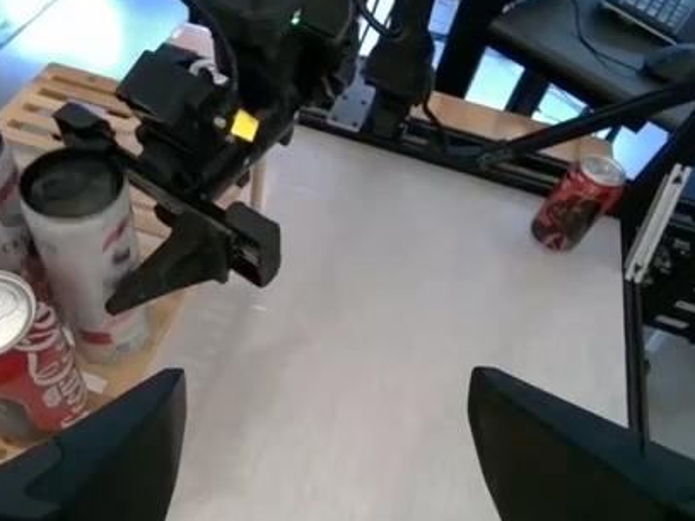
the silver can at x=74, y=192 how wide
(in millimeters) 54 millimetres
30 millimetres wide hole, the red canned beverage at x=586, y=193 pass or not No
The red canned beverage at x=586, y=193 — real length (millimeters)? 124 millimetres
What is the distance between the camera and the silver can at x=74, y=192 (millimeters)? 296 millimetres
